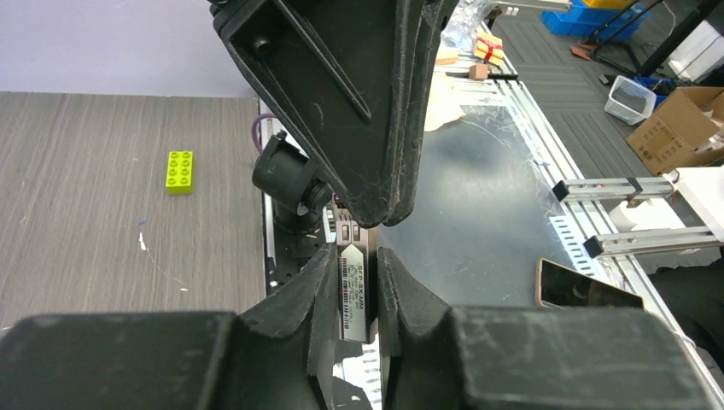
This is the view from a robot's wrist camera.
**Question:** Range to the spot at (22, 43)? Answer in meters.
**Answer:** 0.539 meters

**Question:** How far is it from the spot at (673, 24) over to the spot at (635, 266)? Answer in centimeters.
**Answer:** 396.2 centimeters

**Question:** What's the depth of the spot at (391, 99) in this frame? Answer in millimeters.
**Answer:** 116 millimeters

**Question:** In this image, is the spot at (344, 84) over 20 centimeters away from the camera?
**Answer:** no

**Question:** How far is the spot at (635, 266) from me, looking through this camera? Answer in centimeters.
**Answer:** 60.9 centimeters

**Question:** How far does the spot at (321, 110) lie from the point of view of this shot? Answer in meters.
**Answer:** 0.123 meters

